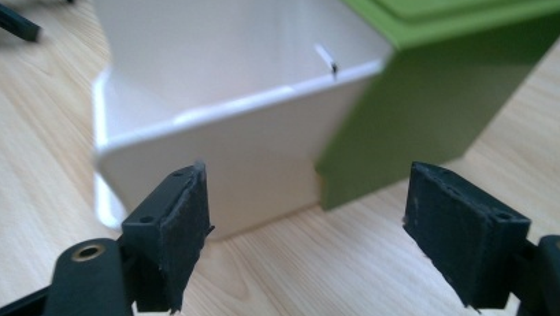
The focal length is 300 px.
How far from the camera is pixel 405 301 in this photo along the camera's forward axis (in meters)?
0.18

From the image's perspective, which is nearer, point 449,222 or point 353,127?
point 449,222

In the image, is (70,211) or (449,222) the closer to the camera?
(449,222)

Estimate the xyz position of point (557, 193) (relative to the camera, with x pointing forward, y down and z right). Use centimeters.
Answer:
(22.4, 2.7, 21.2)

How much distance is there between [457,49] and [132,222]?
0.15 m

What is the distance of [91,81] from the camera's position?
296mm

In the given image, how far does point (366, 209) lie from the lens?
21.4 cm

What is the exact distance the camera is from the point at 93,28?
0.36 m

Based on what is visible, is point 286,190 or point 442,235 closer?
point 442,235

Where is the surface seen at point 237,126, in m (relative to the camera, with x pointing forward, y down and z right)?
(0.133, -0.014, -0.019)

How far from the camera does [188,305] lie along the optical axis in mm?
174

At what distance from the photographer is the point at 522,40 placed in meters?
0.15

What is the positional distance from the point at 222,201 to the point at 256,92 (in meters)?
0.14

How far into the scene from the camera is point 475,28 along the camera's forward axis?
136mm

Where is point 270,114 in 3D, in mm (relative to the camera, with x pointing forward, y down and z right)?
(135, -20, -4)

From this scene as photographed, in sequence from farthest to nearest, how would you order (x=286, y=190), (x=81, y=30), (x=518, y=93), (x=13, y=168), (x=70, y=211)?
(x=81, y=30) > (x=518, y=93) > (x=13, y=168) > (x=70, y=211) > (x=286, y=190)

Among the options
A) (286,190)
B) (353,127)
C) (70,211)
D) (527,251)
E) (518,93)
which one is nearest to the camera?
(527,251)

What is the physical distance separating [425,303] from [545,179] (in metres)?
0.15

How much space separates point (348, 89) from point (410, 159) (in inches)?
3.83

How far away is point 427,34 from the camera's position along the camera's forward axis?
0.13 m

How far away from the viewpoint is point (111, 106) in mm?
202

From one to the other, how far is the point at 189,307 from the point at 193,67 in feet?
0.57

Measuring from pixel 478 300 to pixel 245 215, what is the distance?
0.14 metres
